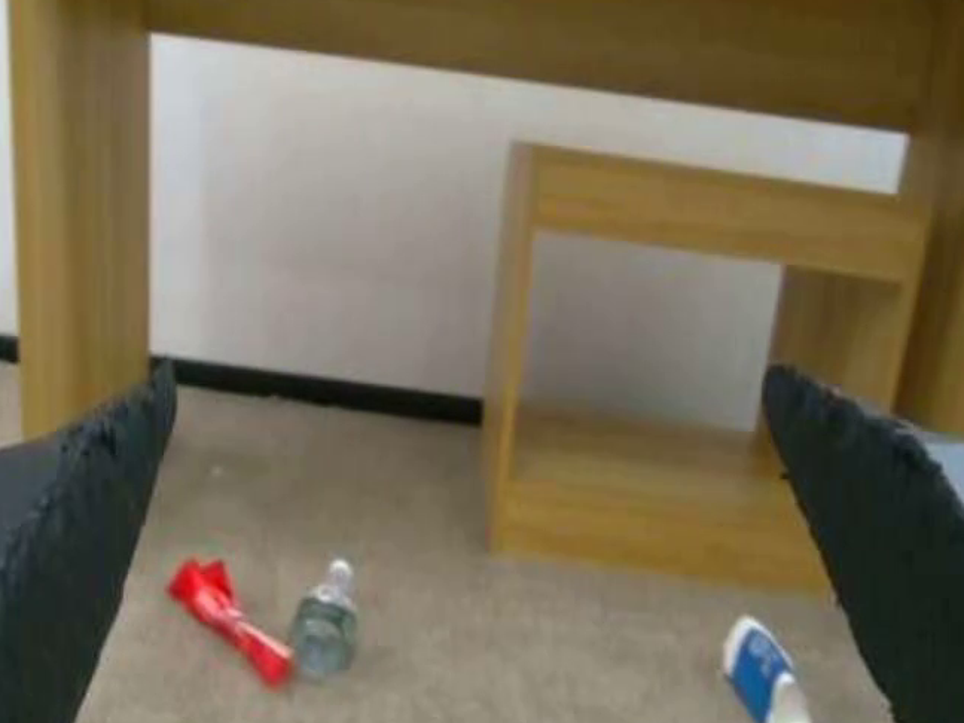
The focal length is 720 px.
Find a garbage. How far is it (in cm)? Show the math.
Location: (757, 665)
Endpoints: (742, 699), (792, 667)
Size in pixels = √((792 − 742)² + (699 − 667)²) = 59 px
Actual size ≈ 6.8 cm
Depth = focal length × actual size ÷ size in pixels = 720 × 6.8 ÷ 59 = 83.0 cm
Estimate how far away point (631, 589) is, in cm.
107.4
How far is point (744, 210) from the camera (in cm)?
102.6
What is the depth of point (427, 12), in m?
1.17
